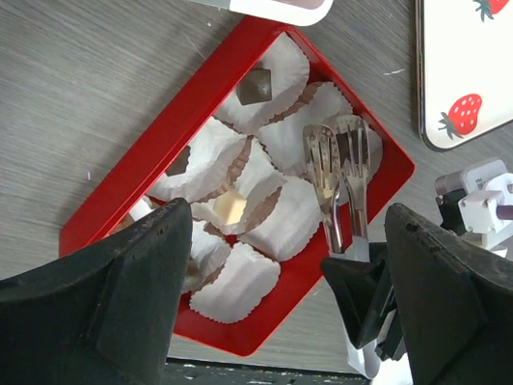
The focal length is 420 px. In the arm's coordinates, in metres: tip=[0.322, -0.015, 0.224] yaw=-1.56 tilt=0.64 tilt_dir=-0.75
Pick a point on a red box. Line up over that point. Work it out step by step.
Red box: at (238, 337)
Going straight down, the gripper lands at: (166, 80)
Gap right in the picture ≈ 0.031 m
Gap up in the picture ≈ -0.253 m
Picture right, in the arm's axes = (cos(yaw), sin(yaw)) = (cos(-1.56), sin(-1.56)) = (0.011, -1.000)
Picture up, in the arm's axes = (-sin(yaw), cos(yaw)) = (1.000, 0.011)
Move = gap right * picture right + gap up * picture up = 0.031 * (0.011, -1.000) + (-0.253) * (1.000, 0.011) = (-0.253, -0.034) m
New position = tip + move = (0.322, -0.015) + (-0.253, -0.034) = (0.069, -0.049) m
Distance to move = sqrt((-0.253)^2 + (-0.034)^2) = 0.255 m
Already lined up (within 0.02 m)? 0.255 >= 0.02, so no
